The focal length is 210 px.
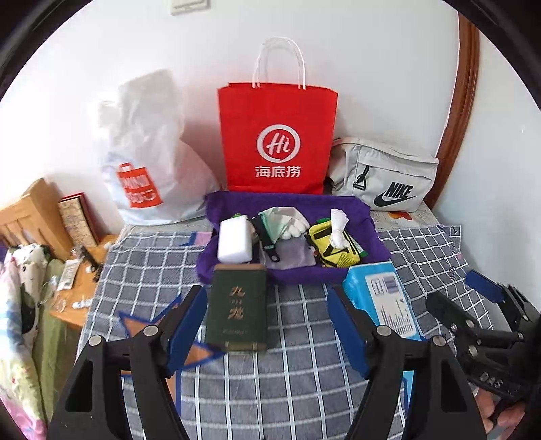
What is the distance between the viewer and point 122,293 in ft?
1.032

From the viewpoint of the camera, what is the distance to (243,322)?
0.243 m

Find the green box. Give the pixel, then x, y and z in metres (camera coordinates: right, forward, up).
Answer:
(238, 304), at (-0.037, 0.259, -0.090)

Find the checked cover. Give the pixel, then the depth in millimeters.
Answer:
[304, 389], 230 millimeters

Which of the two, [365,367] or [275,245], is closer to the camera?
[365,367]

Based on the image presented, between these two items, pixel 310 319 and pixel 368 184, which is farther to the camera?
pixel 368 184

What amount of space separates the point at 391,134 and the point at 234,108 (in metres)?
0.457

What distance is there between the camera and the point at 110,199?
21.80 inches

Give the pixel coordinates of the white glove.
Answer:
(291, 223)

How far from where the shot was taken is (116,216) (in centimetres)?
60.6

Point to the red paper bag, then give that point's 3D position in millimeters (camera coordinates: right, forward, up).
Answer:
(277, 135), at (20, 371, 193)

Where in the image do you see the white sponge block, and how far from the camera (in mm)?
(235, 240), 335 mm

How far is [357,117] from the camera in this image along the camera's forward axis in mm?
451

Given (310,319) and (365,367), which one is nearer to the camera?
(365,367)

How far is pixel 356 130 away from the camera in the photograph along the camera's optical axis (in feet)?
1.563

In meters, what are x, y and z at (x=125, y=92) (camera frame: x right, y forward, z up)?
(-0.208, 0.197, 0.209)

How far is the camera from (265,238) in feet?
1.189

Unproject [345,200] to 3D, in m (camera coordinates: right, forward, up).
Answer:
(0.186, 0.470, 0.083)

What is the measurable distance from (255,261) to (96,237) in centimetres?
68.0

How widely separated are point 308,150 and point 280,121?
0.086 m

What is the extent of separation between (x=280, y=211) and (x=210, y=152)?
0.252m

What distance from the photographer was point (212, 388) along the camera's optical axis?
0.225m
